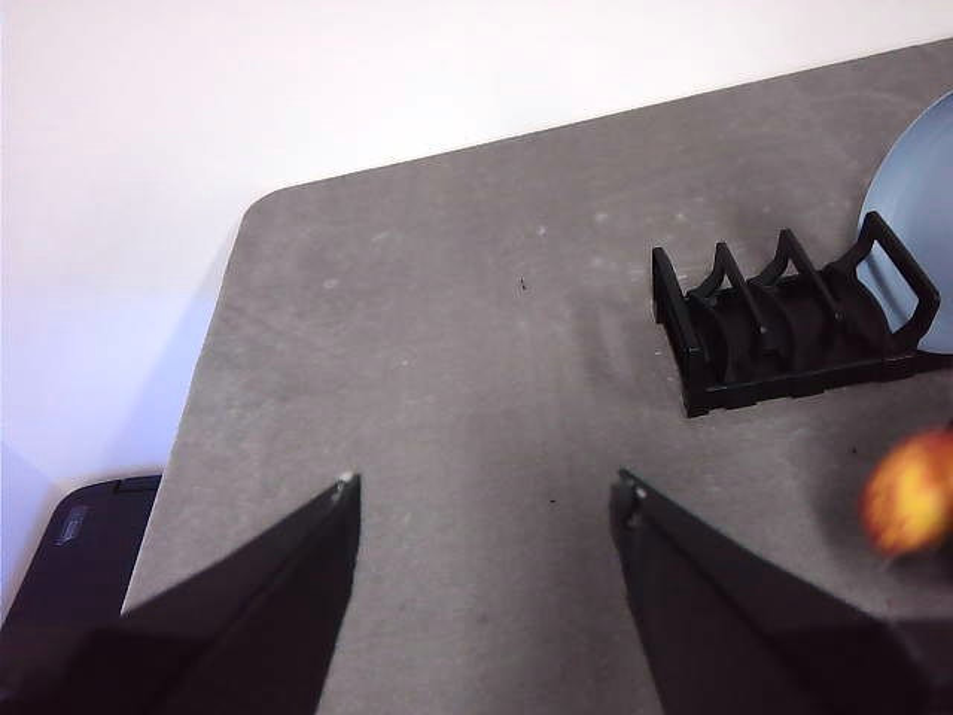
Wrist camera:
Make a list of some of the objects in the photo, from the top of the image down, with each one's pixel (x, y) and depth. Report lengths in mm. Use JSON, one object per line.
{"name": "light blue plate", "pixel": [912, 188], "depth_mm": 540}
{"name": "black dish rack", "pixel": [792, 328], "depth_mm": 535}

